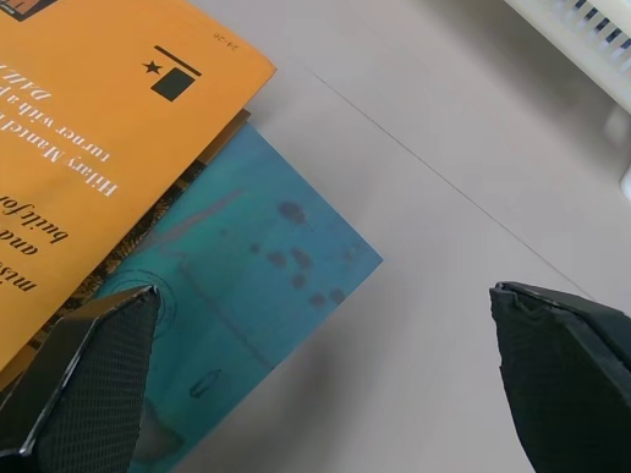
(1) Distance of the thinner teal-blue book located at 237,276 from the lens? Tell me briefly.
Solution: It's roughly 14.9cm from the lens.
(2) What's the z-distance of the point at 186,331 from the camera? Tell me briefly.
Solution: 13.4cm or so.
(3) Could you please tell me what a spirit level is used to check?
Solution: Whether a surface is level or plumb
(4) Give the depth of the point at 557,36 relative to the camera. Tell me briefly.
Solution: 28.8cm or so.
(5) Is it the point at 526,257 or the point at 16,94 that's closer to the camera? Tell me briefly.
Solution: The point at 16,94 is in front.
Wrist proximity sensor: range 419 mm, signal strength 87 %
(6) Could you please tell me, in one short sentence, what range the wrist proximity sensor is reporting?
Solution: The wrist proximity sensor reports a range of 419 mm.
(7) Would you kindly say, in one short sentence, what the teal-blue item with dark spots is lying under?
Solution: It is lying under the book with the star printed on it.
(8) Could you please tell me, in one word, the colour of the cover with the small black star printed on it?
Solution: Orange
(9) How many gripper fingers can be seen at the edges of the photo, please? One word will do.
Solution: Two
